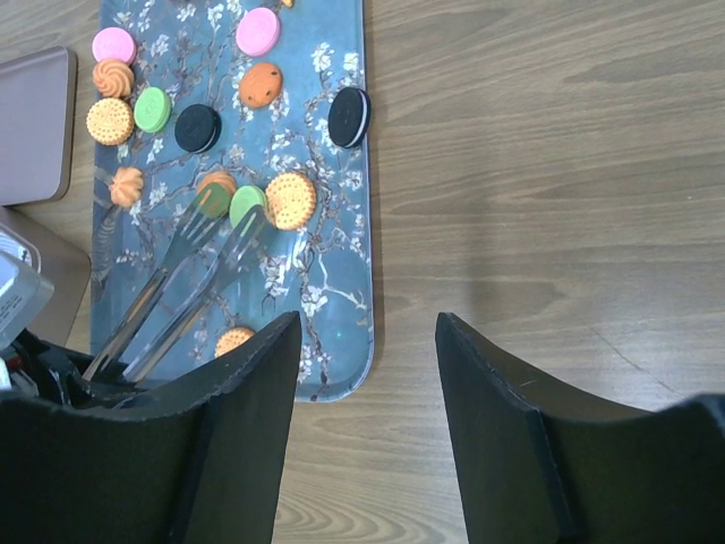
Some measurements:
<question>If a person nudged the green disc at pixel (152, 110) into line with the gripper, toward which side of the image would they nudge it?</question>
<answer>right</answer>
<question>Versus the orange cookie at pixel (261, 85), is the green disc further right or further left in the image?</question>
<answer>left</answer>
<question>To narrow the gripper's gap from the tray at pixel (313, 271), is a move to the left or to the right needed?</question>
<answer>left</answer>
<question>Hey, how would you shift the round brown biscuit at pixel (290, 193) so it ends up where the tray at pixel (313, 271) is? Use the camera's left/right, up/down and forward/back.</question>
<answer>right 0.02 m, down 0.07 m, back 0.00 m</answer>
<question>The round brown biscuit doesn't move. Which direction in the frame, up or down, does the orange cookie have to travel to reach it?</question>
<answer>down</answer>
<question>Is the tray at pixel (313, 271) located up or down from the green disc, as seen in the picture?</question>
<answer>down</answer>
